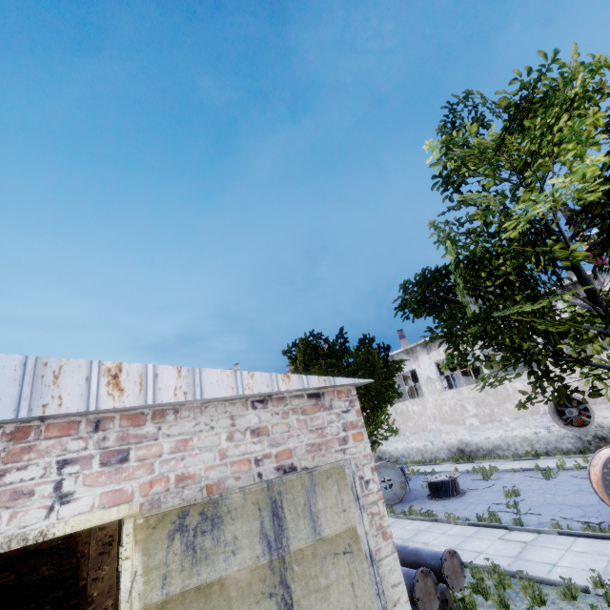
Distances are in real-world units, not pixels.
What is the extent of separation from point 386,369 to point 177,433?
10.0 metres

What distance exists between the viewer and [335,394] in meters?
5.17

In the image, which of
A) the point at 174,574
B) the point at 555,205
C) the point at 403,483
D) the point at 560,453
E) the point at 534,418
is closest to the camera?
the point at 174,574

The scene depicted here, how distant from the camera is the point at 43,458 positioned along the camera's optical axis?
2.91 metres

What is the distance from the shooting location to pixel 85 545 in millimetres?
11094

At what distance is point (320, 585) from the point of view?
3412 mm

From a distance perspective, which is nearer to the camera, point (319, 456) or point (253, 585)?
point (253, 585)

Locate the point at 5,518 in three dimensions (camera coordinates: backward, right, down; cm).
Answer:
(-263, -258, 183)

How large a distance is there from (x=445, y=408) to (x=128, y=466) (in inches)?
1077

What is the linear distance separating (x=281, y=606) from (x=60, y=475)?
8.56 ft

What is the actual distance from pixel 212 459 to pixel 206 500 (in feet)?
1.51

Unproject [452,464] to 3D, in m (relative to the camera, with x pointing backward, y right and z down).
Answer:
(-23.97, 11.57, 12.55)

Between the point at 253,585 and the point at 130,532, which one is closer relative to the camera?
the point at 130,532

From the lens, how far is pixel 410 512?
13875 mm

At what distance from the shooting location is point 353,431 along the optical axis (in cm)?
505

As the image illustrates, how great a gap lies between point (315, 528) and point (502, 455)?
81.1 ft

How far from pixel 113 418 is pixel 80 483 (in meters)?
0.62

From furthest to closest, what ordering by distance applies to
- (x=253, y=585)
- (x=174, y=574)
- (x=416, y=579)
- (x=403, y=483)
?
(x=403, y=483) > (x=416, y=579) > (x=253, y=585) > (x=174, y=574)

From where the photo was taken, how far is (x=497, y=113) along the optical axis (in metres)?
6.88

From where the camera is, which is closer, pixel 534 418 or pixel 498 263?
pixel 498 263

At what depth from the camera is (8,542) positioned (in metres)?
2.57

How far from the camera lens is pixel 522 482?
618 inches

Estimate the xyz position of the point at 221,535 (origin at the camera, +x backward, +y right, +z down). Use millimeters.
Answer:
(-3250, -889, 2453)
